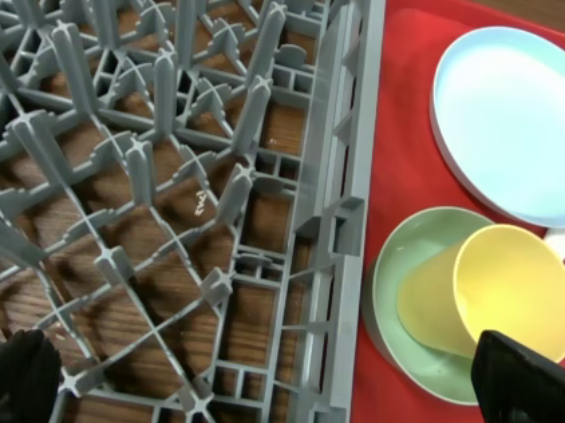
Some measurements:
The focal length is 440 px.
<question>How far to the left or right of where the gripper is pointing is the green bowl at (442, 225)? Tell me briefly.</question>
<answer>About 4.8 inches right, I think.</answer>
<question>how far sideways is the cup at (493, 285) from the tool tip
Tell me briefly.</question>
<answer>Roughly 5.7 inches right for the cup at (493, 285).</answer>
<question>Sideways adjustment for the plate at (525, 122)? Tell me briefly.</question>
<answer>Should be 9.0 inches right.</answer>
<question>Report the depth value at the cup at (493, 285). Answer in a sentence.</question>
<answer>The camera is 10.7 inches from the cup at (493, 285).</answer>
<question>So how far away from us is the green bowl at (442, 225) in this picture? Tell me briefly.</question>
<answer>Somewhere near 11.7 inches.</answer>
<question>Where along the depth axis is the plate at (525, 122), counting from the camera? Tell me briefly.</question>
<answer>14.9 inches from the camera.</answer>
